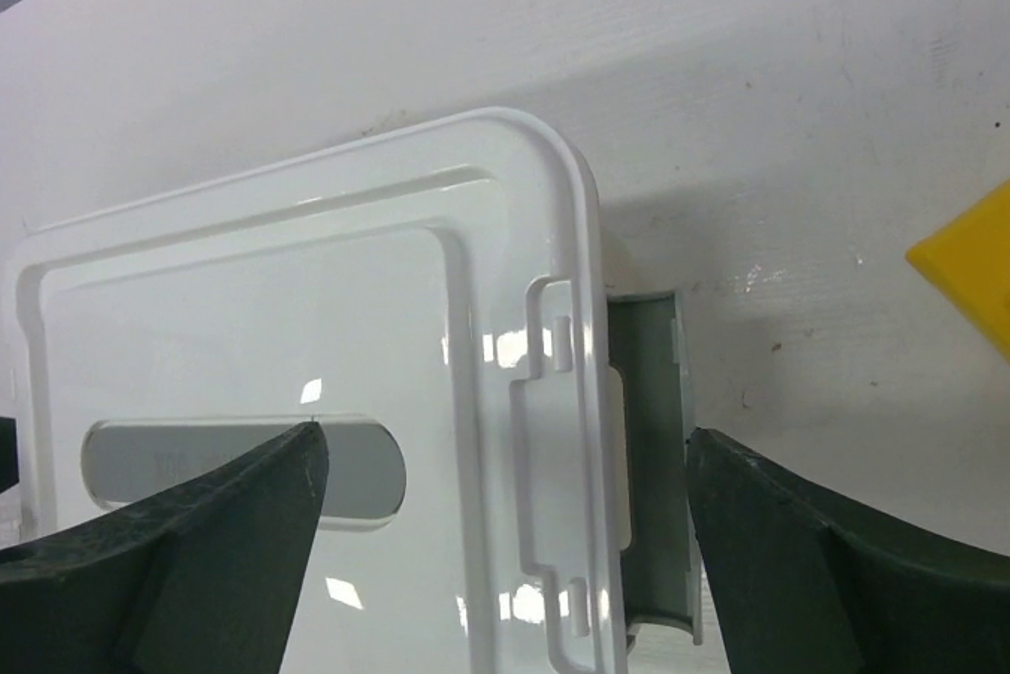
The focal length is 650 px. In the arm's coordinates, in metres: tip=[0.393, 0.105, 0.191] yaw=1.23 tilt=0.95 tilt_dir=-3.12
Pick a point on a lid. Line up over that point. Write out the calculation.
Lid: pixel (357, 287)
Going straight down, the gripper lands at: (561, 422)
Error right in the picture ~ -0.067 m
Error up in the picture ~ 0.040 m
Picture right, in the arm's axes = (cos(yaw), sin(yaw)) = (cos(1.23), sin(1.23)) = (0.334, 0.942)
Picture up, in the arm's axes = (-sin(yaw), cos(yaw)) = (-0.942, 0.334)
Move = error right * picture right + error up * picture up = -0.067 * (0.334, 0.942) + 0.040 * (-0.942, 0.334) = (-0.060, -0.050) m
Target = tip + move = (0.393, 0.105) + (-0.060, -0.050) = (0.333, 0.055) m
Length of the move = sqrt((-0.060)**2 + (-0.050)**2) = 0.078 m
Lined up to begin with (within 0.02 m)? 0.078 >= 0.02, so no
